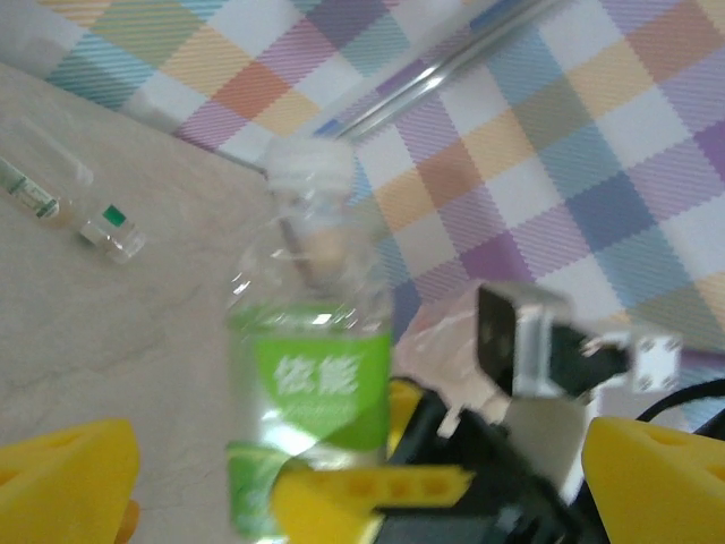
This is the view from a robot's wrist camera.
Query: Could you estimate how far the spot at pixel x=634, y=282 is from the camera? Roughly is fine. Answer in a sentence.
Result: Looking through the camera, the spot at pixel x=634, y=282 is about 61 cm away.
Query: How far off is the spot at pixel x=501, y=86 from the spot at pixel x=403, y=51? Roughly is fine. Answer in a sentence.
Result: Measured point to point, the spot at pixel x=403, y=51 and the spot at pixel x=501, y=86 are 17 cm apart.
Query: Does the spot at pixel x=515, y=440 or the spot at pixel x=403, y=51 sit farther from the camera? Answer in a sentence.
Result: Of the spot at pixel x=515, y=440 and the spot at pixel x=403, y=51, the one sitting further away is the spot at pixel x=403, y=51.
Query: Figure out whether the spot at pixel x=684, y=144 or the spot at pixel x=246, y=496 is nearer the camera. Answer in a sentence.
Result: Of the spot at pixel x=684, y=144 and the spot at pixel x=246, y=496, the one nearer the lens is the spot at pixel x=246, y=496.
Query: The spot at pixel x=491, y=207 — depth? Roughly is fine. Answer in a sentence.
Result: From where the picture was taken, the spot at pixel x=491, y=207 is about 71 cm away.
Query: Let me know whether the spot at pixel x=501, y=86 is farther from the camera than 100 cm. Answer yes or no.
Result: no
Query: Please determine how far apart the spot at pixel x=634, y=282 and the spot at pixel x=491, y=207 are. Roughly is fine. Answer in a sentence.
Result: The spot at pixel x=634, y=282 and the spot at pixel x=491, y=207 are 23 cm apart.
